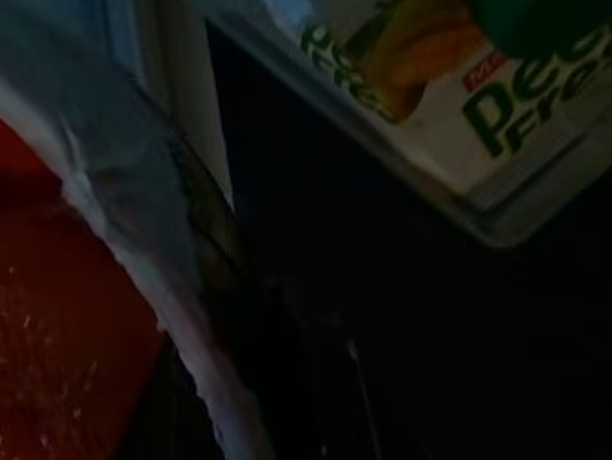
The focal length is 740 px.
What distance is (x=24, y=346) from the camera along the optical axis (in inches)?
3.99

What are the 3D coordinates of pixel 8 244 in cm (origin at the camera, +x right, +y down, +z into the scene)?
(-4.4, 0.2, 10.4)

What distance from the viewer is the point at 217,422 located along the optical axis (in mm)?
63

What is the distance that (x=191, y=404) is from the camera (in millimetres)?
64

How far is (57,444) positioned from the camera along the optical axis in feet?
0.33

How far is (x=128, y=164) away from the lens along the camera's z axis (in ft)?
0.21

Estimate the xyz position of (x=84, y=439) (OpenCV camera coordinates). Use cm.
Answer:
(-3.2, 3.0, 10.1)

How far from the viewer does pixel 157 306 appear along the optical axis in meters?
0.06

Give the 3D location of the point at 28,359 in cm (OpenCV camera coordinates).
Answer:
(-4.0, 1.8, 10.1)

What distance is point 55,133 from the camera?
0.06m

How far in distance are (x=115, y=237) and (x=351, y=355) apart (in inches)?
1.07

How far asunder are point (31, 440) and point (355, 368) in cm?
5.5

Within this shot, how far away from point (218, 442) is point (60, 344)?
0.153 feet

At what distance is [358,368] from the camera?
0.07 meters

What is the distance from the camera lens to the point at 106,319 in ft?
0.34
